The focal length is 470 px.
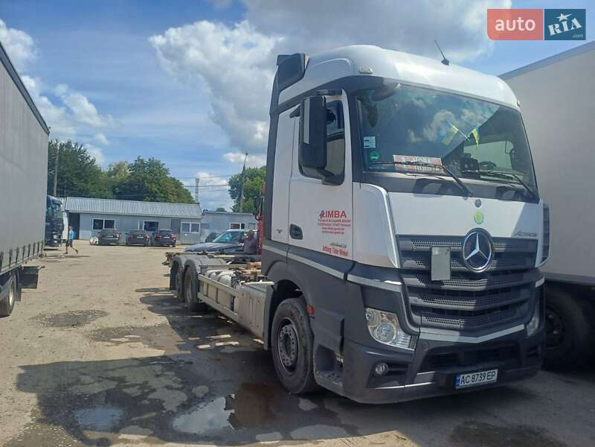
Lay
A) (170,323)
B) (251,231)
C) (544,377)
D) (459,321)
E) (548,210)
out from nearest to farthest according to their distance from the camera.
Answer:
1. (459,321)
2. (548,210)
3. (544,377)
4. (170,323)
5. (251,231)

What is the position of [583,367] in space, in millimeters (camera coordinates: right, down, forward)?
(3888, 1957, 6332)

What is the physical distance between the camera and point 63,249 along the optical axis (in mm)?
31703

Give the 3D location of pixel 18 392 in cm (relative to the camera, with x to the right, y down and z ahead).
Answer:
(-300, 181, 500)

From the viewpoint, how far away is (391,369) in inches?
154

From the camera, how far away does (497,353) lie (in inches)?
173

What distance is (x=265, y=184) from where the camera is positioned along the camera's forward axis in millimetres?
5816

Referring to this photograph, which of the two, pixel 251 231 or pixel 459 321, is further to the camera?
pixel 251 231

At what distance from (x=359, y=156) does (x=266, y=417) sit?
2.63 metres

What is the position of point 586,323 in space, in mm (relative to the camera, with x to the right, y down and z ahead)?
(3572, 1237, 5758)

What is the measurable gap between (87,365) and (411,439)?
416 centimetres

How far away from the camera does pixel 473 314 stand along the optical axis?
4.18 m

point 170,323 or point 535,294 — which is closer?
point 535,294

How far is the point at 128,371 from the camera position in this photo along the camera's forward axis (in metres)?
5.80

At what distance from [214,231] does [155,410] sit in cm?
4554

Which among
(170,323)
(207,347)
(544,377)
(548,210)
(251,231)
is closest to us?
(548,210)

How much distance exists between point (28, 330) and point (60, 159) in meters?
76.4

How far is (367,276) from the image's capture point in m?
3.93

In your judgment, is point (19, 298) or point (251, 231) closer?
point (19, 298)

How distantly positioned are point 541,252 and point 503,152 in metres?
1.10

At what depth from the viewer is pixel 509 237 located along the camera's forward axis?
4461 mm

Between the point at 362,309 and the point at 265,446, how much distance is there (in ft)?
4.62

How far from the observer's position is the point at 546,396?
519 cm
